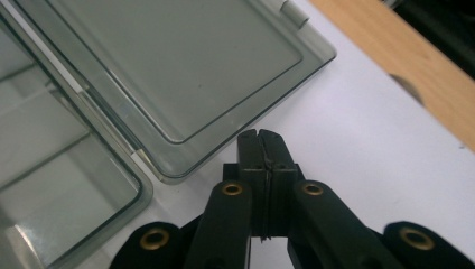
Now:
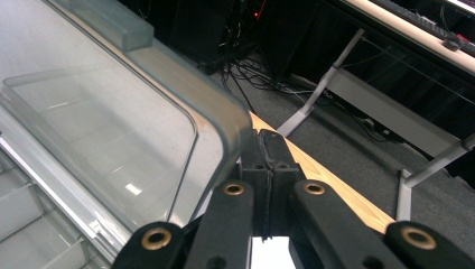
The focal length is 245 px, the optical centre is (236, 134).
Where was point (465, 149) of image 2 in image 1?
out of view
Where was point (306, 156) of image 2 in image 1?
[412, 32]
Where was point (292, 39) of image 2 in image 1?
out of view
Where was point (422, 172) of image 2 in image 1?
out of view
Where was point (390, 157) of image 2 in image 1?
out of view
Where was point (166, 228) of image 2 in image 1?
on the gripper
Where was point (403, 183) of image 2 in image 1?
out of view
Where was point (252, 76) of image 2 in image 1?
out of view
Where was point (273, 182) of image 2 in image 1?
on the gripper
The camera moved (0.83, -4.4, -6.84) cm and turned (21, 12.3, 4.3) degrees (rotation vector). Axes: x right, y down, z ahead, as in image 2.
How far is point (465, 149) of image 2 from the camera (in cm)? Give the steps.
Match in image 1: out of view, so can't triangulate
Estimated depth ≈ 120.9 cm
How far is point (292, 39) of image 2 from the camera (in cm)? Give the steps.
Match in image 1: out of view, so can't triangulate
Estimated depth ≈ 143.9 cm
